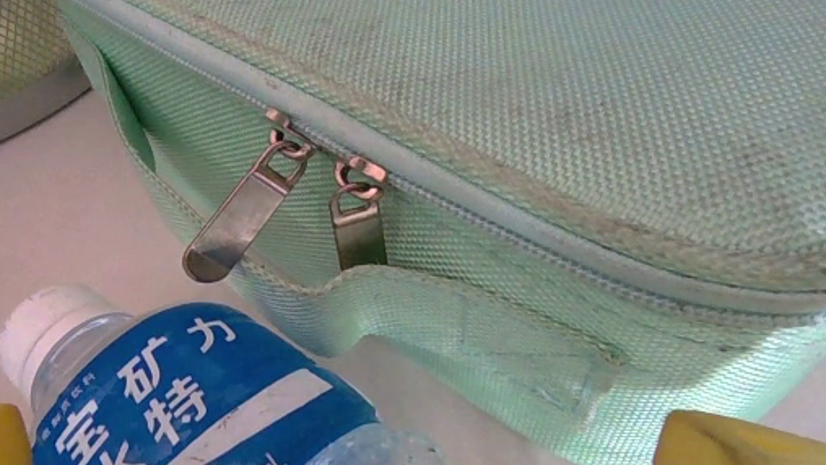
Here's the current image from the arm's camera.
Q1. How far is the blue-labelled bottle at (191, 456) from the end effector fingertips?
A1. About 0.028 metres

